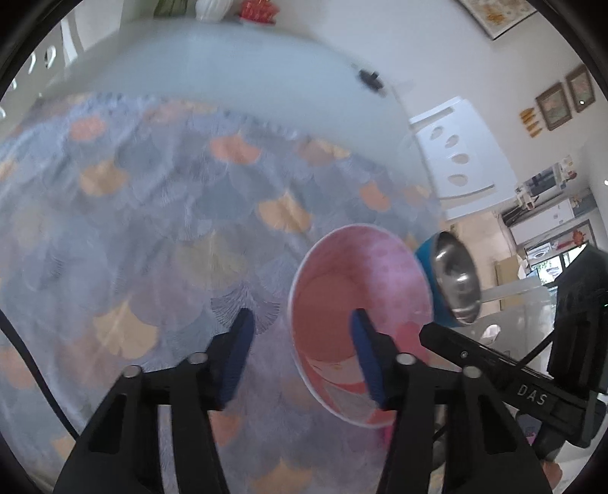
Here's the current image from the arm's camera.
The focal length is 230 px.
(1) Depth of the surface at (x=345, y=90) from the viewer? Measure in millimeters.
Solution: Its depth is about 394mm.
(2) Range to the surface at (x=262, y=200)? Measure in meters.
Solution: Roughly 0.218m from the viewpoint.
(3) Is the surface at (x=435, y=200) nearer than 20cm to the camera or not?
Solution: No
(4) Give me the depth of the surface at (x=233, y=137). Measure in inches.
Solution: The depth is 9.0in.
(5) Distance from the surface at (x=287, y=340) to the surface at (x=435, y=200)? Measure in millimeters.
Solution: They're about 378mm apart.
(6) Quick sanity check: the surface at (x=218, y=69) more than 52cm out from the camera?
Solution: No
